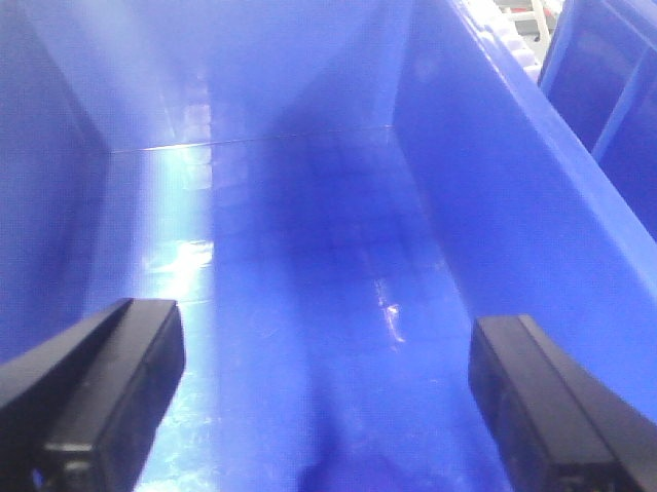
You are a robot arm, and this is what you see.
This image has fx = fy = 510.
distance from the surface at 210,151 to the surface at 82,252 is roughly 15.1 cm
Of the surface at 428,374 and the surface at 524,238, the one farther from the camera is the surface at 428,374.
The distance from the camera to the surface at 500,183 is 31.5 cm.
